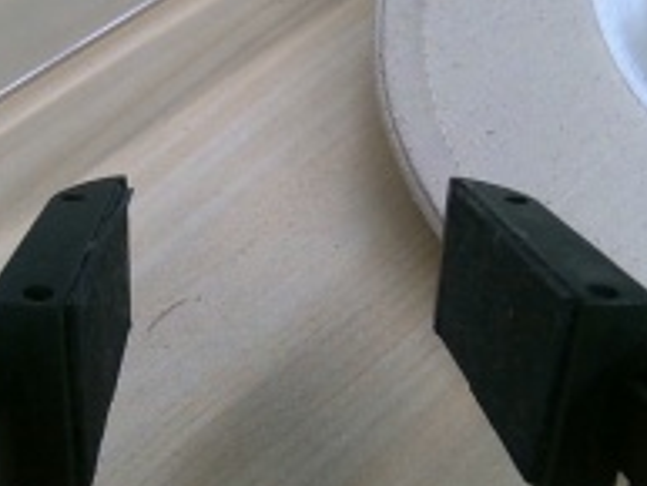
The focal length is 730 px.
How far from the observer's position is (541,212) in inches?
3.69

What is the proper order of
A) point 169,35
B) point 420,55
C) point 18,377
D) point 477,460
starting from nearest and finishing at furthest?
1. point 18,377
2. point 477,460
3. point 420,55
4. point 169,35

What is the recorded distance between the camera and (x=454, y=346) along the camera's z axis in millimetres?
102

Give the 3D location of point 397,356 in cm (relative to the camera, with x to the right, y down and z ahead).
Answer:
(1.3, 2.1, 13.9)

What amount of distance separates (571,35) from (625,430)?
0.363 ft

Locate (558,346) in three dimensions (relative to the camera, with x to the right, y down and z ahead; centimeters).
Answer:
(2.4, 1.1, 7.7)

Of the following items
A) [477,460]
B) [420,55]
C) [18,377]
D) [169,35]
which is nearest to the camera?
[18,377]

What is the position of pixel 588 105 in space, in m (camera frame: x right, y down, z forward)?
(0.055, -0.029, 0.160)

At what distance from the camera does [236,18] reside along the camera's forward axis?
18.1 cm

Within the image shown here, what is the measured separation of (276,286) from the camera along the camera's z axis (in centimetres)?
14.5

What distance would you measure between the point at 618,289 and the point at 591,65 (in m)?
0.101

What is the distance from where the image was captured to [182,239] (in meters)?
0.149

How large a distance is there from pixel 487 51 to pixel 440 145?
1.30 inches

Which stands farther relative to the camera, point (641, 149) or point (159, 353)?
point (641, 149)

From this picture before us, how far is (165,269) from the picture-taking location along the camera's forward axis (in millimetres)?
145

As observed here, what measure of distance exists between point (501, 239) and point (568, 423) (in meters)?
0.022

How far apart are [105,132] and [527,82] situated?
0.093 metres

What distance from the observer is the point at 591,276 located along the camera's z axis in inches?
3.12

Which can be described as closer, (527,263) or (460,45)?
(527,263)

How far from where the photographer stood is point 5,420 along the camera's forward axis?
0.073 meters

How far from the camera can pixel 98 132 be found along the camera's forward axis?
161 millimetres
